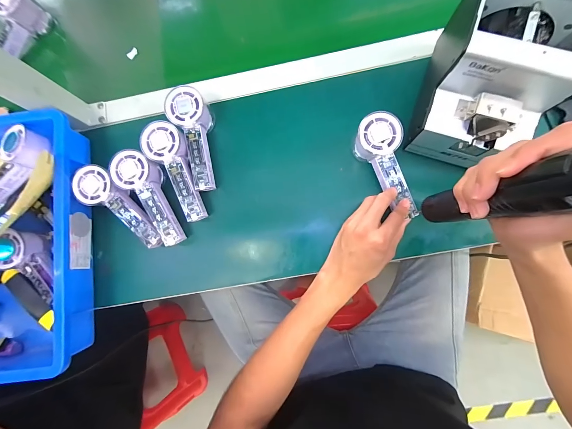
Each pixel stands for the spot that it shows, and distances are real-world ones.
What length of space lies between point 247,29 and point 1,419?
37.07 inches

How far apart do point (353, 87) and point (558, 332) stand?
1.263 ft

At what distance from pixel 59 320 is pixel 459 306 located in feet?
2.207

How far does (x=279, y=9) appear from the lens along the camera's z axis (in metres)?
0.749

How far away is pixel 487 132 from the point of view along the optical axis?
1.044 ft

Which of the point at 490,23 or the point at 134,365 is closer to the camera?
the point at 490,23

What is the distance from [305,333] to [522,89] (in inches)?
15.37

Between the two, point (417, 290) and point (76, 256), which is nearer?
point (76, 256)

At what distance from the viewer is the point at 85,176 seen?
15.27 inches

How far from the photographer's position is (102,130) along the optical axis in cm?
46.6

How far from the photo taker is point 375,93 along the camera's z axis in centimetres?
42.3

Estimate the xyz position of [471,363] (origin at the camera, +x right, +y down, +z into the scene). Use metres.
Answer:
(0.740, 0.593, 1.074)

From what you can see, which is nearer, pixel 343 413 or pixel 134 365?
pixel 343 413

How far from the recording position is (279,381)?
0.359 metres

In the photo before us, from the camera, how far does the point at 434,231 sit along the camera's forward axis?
1.278 feet

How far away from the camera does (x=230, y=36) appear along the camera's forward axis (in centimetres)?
75.5

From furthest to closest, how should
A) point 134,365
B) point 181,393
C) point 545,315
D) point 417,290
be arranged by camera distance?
point 181,393
point 134,365
point 417,290
point 545,315

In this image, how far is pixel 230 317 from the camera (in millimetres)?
590

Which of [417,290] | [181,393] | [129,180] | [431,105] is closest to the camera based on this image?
[431,105]

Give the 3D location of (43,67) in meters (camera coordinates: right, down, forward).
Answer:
(-0.437, -0.264, 0.485)

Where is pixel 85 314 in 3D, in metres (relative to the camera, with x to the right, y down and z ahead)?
(-0.301, 0.150, 0.404)

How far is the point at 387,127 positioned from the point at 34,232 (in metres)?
0.547

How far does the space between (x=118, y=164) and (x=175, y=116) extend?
105 mm
